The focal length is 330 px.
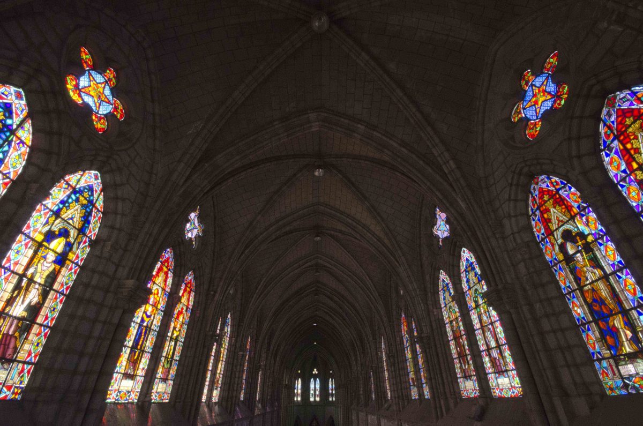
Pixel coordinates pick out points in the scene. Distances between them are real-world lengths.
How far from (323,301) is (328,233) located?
1369 centimetres

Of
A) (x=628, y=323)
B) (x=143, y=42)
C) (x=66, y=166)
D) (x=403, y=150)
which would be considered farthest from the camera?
(x=403, y=150)

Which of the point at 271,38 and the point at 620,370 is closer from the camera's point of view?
the point at 620,370

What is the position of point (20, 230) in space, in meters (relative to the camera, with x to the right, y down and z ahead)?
(-5.64, 0.32, 6.27)

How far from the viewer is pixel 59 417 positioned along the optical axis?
23.0 ft

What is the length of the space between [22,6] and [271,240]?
1229 cm

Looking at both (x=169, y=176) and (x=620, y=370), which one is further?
(x=169, y=176)

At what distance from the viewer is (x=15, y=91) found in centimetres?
640

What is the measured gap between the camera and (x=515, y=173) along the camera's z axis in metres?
8.52

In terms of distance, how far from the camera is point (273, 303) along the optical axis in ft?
85.4

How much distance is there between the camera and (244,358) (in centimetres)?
2070

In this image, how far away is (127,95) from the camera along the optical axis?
356 inches

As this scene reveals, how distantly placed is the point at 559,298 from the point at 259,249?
12227mm

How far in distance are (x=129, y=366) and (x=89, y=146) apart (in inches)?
265

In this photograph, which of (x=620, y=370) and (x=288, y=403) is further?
(x=288, y=403)

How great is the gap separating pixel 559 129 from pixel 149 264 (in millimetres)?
10826

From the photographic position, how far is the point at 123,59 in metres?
8.63

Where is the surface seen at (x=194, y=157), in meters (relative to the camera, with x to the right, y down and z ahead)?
(-4.02, -1.74, 10.58)

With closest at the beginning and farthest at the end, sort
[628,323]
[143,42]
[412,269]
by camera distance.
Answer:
[628,323] → [143,42] → [412,269]

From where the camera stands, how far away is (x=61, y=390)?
716cm

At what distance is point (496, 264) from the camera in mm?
8820

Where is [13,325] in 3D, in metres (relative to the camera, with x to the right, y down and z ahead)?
(-5.99, 2.19, 6.52)

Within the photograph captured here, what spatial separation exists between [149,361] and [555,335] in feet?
38.7
